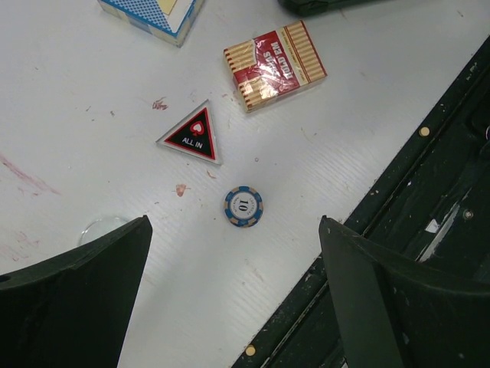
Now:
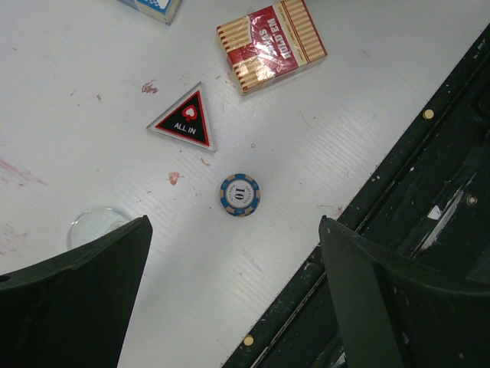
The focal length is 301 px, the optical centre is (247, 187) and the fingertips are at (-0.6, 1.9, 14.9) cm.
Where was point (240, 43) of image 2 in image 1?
[246, 64]
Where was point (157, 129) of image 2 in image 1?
[166, 143]
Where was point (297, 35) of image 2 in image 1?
[299, 57]
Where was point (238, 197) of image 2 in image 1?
[242, 209]
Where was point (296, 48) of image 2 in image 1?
[298, 69]
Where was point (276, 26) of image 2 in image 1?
[279, 49]
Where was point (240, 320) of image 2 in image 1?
[242, 330]
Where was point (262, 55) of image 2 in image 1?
[265, 75]
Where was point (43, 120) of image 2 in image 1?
[59, 134]
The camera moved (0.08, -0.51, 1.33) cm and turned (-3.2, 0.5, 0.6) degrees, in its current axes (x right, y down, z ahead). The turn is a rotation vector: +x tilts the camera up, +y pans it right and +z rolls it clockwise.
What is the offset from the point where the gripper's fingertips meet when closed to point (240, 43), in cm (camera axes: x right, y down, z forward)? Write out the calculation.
Same point in image 1: (246, 64)
Lens distortion: small
With the camera's turn undone = (246, 64) rotated by (3.2, -0.5, -0.6) degrees = (242, 44)
Parallax in x = 242 - 240 = 2 px, too small to triangulate
Estimated depth ≈ 28.2 cm
Right of the camera = (x - centre x) * depth / focal length = (240 - 247) * 28.2 / 301 = -0.7 cm
Down from the camera = (y - centre y) * depth / focal length = (43 - 187) * 28.2 / 301 = -13.5 cm
Offset = (right, down, depth) - fingertips = (-0.7, -13.5, 28.2) - (-0.6, 1.9, 14.9) = (-0.1, -15.4, 13.3) cm
If I closed now, would that point be between the fingertips? no
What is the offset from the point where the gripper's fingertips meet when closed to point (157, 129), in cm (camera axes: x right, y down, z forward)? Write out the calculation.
Same point in image 1: (166, 143)
Lens distortion: small
With the camera's turn undone = (166, 143) rotated by (3.2, -0.5, -0.6) degrees = (162, 126)
Parallax in x = 162 - 157 = 5 px, too small to triangulate
Estimated depth ≈ 28.9 cm
Right of the camera = (x - centre x) * depth / focal length = (157 - 247) * 28.9 / 301 = -8.6 cm
Down from the camera = (y - centre y) * depth / focal length = (129 - 187) * 28.9 / 301 = -5.6 cm
Offset = (right, down, depth) - fingertips = (-8.6, -5.6, 28.9) - (-0.6, 1.9, 14.9) = (-8.0, -7.5, 14.0) cm
If I closed now, would that point be between the fingertips? no
